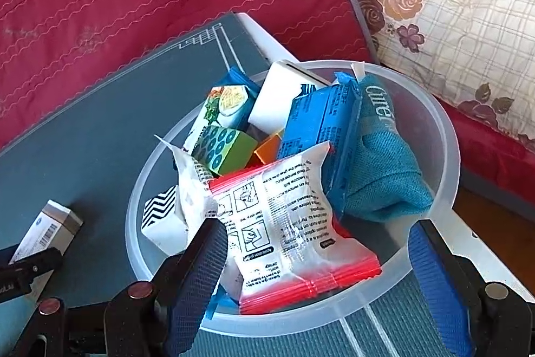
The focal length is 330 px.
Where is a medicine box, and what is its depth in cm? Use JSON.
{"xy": [47, 229], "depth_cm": 23.6}
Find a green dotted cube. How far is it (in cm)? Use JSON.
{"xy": [226, 148], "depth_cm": 18.8}
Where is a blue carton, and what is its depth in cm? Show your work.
Pixel: (315, 116)
Edges: (282, 134), (355, 147)
Apparent size = √((355 - 282)² + (147 - 134)²) = 74 px
Physical size ≈ 4.3 cm
Distance = focal length · physical size / apparent size = 330 · 4.3 / 74 = 19.2 cm
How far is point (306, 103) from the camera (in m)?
0.199
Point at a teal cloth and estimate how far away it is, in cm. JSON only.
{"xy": [380, 181], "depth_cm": 17.5}
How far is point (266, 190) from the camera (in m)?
0.139
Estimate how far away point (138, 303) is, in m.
0.066
